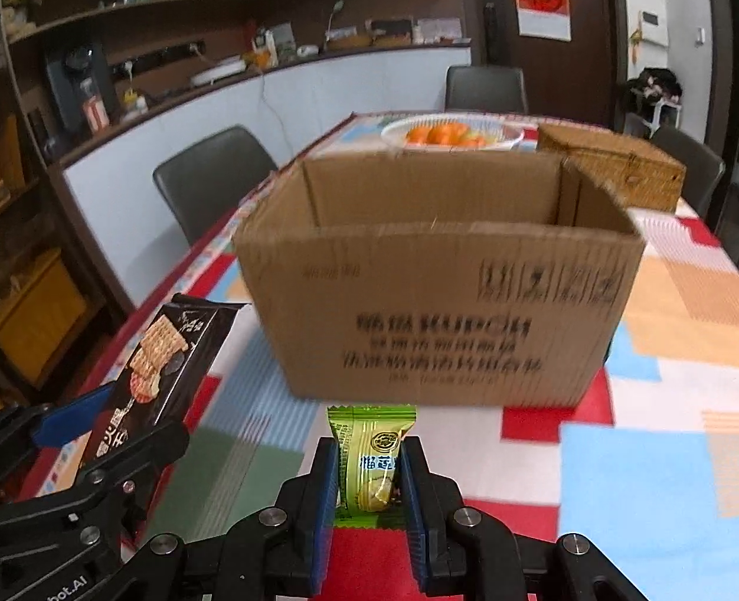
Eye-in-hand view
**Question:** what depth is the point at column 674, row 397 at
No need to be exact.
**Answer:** Roughly 23 cm from the viewpoint.

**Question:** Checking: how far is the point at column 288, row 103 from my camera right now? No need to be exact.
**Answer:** Around 166 cm.

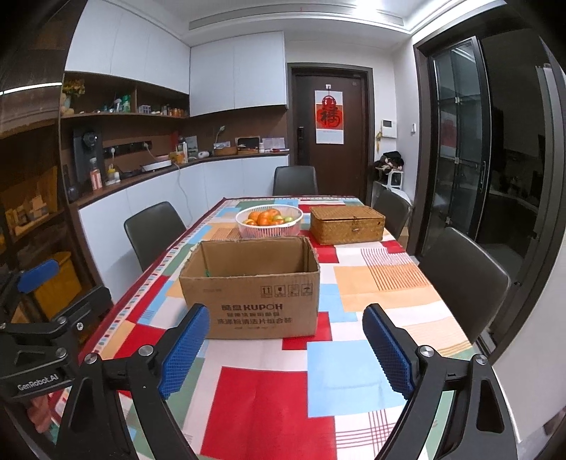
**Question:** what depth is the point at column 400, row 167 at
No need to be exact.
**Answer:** Roughly 204 cm from the viewpoint.

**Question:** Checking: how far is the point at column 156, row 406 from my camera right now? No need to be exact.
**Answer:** Around 5 cm.

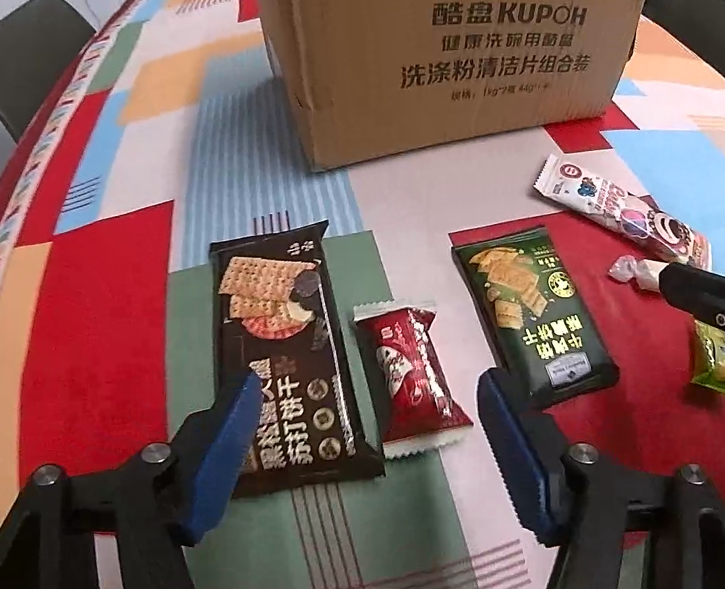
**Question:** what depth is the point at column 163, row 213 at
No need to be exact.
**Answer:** Roughly 22 cm from the viewpoint.

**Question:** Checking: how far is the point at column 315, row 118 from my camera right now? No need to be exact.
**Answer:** Around 19 cm.

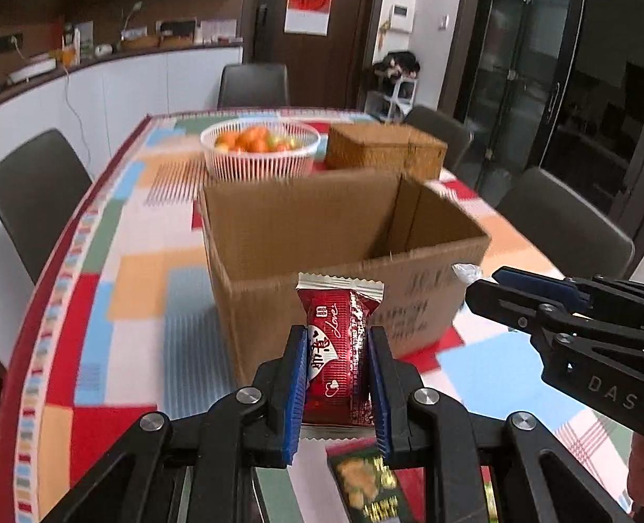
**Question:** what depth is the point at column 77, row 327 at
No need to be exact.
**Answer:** Roughly 31 cm from the viewpoint.

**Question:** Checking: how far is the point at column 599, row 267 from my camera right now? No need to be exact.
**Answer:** Around 50 cm.

